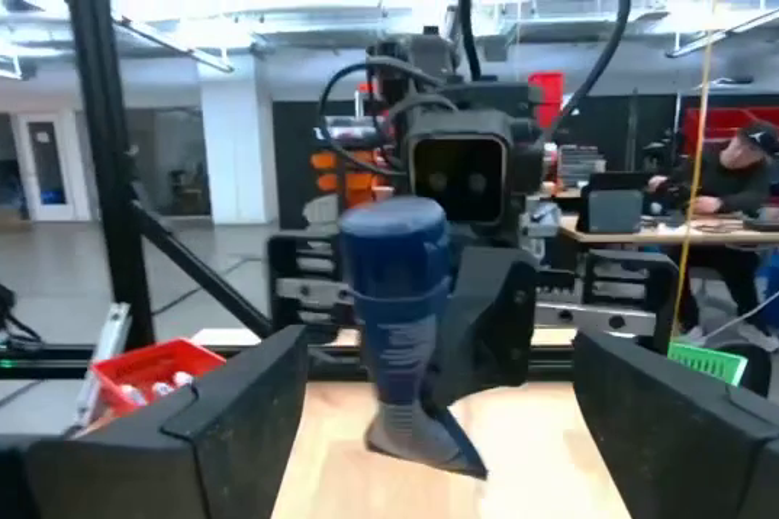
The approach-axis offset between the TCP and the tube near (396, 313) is 3 centimetres.
